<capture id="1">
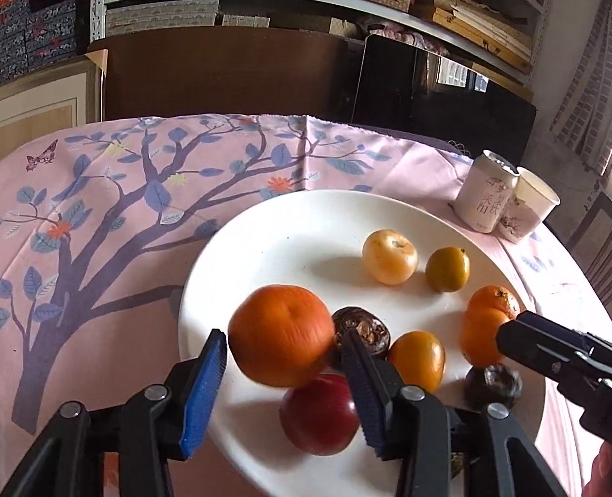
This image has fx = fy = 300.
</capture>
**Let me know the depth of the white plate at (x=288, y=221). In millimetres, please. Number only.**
232

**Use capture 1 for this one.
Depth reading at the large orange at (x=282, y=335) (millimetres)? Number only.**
102

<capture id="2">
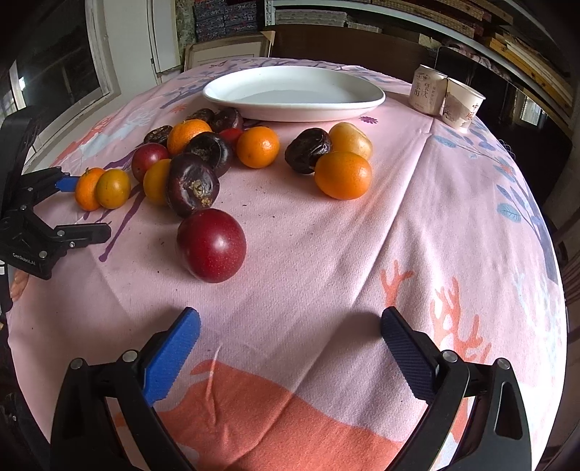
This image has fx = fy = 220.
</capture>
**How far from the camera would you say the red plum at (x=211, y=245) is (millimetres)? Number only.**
103

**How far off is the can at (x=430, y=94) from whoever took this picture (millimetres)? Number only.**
262

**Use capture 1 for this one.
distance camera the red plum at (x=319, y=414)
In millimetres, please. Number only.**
109

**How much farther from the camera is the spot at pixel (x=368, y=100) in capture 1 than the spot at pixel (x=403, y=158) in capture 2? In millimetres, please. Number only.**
736

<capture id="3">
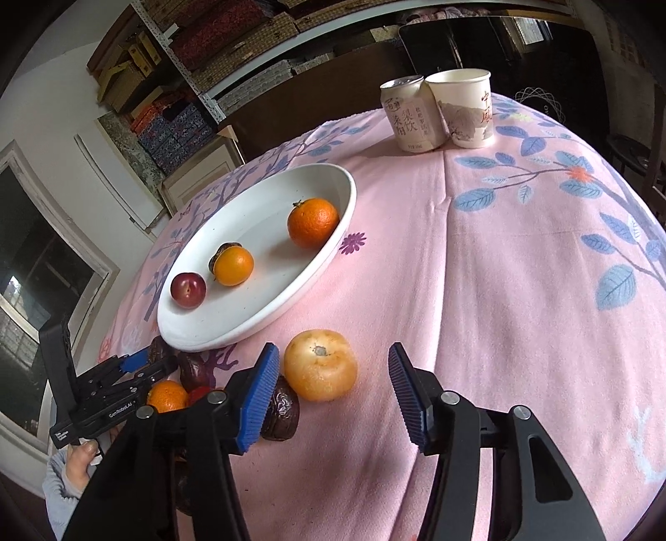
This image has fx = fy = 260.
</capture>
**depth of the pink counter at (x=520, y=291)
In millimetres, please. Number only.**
124

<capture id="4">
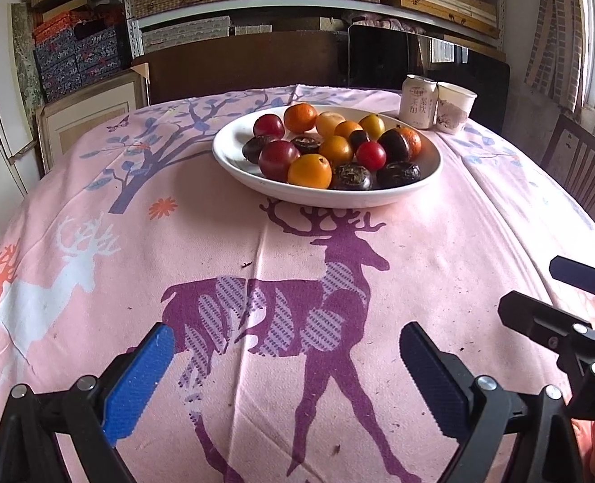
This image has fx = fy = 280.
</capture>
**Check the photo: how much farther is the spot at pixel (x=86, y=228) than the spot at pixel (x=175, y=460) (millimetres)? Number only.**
130

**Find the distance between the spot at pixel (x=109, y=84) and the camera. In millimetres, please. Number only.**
855

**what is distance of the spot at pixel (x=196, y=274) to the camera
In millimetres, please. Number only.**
193

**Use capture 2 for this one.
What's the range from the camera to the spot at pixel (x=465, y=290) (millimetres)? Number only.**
116

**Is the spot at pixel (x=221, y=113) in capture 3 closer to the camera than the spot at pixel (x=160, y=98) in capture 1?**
no

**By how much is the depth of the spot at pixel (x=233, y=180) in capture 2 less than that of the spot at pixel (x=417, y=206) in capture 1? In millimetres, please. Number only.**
159

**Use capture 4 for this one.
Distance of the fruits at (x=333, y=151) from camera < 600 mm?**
yes

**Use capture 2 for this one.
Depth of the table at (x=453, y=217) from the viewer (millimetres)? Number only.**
152

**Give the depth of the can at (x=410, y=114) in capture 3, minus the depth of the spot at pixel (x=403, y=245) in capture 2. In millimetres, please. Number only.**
92

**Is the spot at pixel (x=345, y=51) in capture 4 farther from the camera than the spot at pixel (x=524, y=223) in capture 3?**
yes

